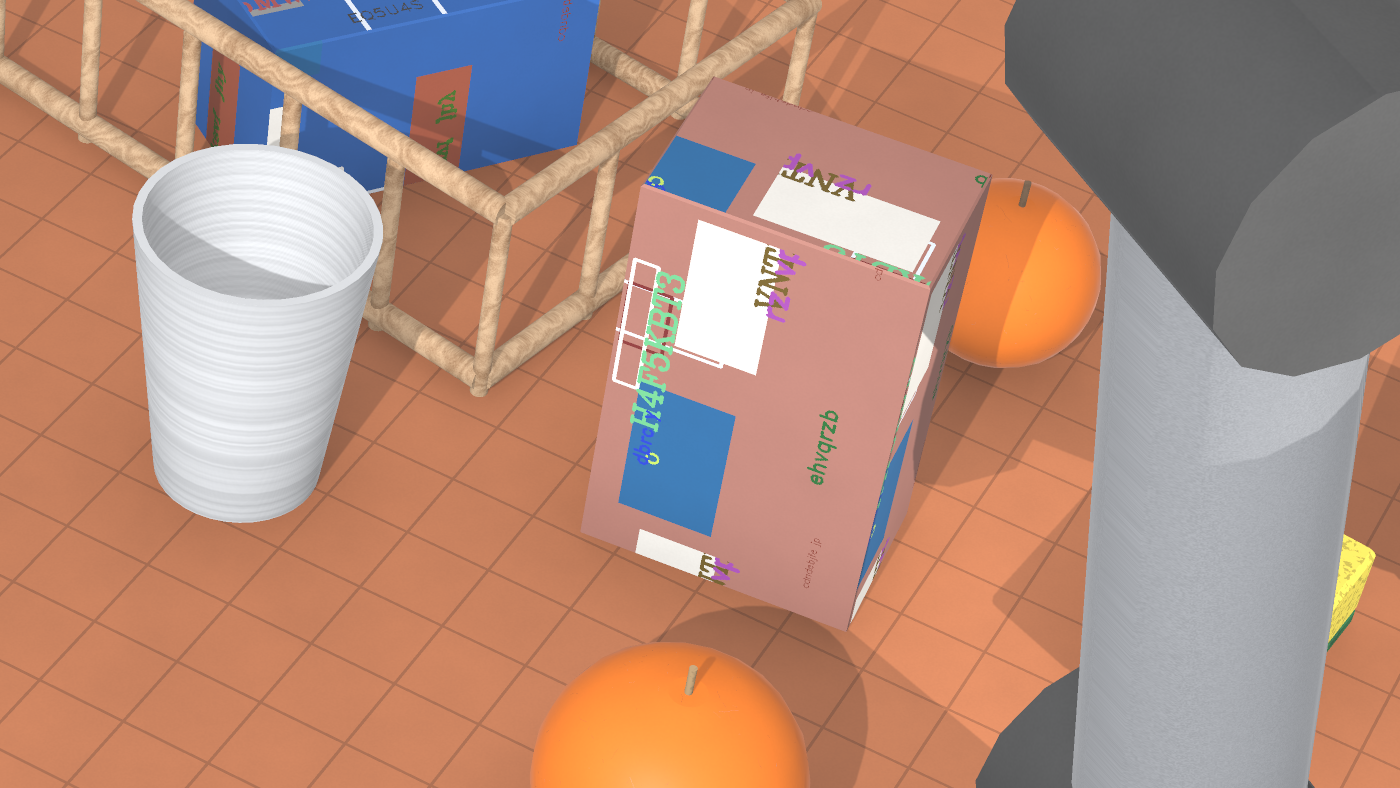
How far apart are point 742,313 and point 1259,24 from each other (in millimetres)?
446

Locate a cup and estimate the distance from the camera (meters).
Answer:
[245,356], 1.195 meters

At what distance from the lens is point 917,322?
46.01 inches

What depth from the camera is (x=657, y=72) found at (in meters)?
1.466

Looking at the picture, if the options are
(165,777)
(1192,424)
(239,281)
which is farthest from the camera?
(239,281)

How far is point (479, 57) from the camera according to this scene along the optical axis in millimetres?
1369

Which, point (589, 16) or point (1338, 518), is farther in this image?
point (589, 16)

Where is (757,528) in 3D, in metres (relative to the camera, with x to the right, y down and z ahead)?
(0.019, 0.044, 1.245)

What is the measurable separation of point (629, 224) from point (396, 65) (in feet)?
0.353

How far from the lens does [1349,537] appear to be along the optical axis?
4.196ft

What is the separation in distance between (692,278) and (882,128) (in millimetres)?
287

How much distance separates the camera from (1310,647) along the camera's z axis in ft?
2.936

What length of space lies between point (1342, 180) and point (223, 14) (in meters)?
0.673

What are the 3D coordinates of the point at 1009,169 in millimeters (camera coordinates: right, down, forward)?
(117, -85, 1454)

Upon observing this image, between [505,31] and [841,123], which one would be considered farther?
[505,31]

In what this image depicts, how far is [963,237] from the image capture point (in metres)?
1.191

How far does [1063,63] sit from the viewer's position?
2.585 ft

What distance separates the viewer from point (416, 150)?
1.277 meters
